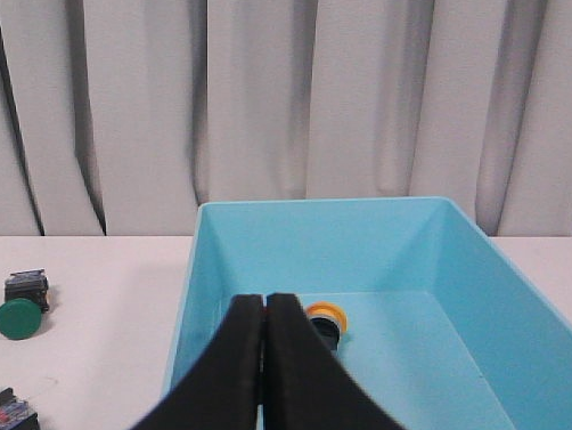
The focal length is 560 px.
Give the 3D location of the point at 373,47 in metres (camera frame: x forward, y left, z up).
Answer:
(0.578, -0.089, 0.172)

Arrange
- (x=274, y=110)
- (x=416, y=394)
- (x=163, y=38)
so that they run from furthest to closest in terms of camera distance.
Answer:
(x=274, y=110), (x=163, y=38), (x=416, y=394)

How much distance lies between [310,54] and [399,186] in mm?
193

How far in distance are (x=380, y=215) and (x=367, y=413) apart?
474mm

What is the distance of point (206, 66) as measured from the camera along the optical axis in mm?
603

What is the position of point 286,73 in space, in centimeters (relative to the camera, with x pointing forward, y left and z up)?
(61.3, -0.1, 15.5)

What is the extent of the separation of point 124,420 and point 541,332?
0.298 meters

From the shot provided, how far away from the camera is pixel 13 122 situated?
0.636 m

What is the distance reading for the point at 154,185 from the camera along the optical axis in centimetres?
66.1

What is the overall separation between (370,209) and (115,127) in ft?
0.981

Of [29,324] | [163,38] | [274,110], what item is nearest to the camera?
[29,324]

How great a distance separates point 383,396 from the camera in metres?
0.438

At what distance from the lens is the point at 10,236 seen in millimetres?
690

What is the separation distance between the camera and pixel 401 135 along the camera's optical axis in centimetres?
65.4

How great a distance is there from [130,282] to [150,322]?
8.1 centimetres

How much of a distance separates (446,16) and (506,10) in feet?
0.200

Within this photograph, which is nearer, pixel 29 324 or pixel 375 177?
pixel 29 324

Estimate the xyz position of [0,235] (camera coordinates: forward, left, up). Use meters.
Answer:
(0.693, 0.357, -0.026)

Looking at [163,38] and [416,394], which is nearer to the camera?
[416,394]

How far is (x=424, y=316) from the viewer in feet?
1.749

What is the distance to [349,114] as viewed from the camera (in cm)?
61.4

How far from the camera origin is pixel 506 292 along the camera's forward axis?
0.421 metres

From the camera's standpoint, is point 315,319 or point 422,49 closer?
point 315,319
